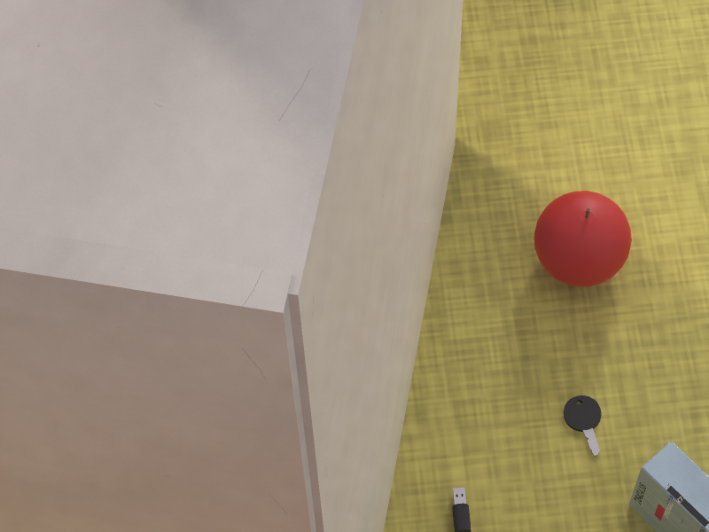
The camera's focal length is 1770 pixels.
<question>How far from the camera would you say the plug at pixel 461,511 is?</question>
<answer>Roughly 1.187 metres from the viewpoint.</answer>
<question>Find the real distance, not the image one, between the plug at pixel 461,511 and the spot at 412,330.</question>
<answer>It's about 0.126 metres.</answer>
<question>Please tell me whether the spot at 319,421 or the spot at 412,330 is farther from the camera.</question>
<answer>Farther: the spot at 412,330</answer>
